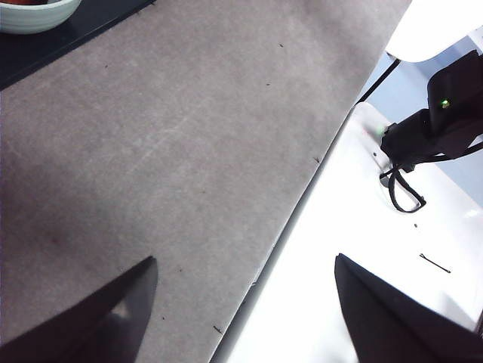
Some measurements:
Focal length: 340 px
The bowl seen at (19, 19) is positioned to the gripper's left.
Along where the gripper points, the separation between its tips and the bowl is 158mm.
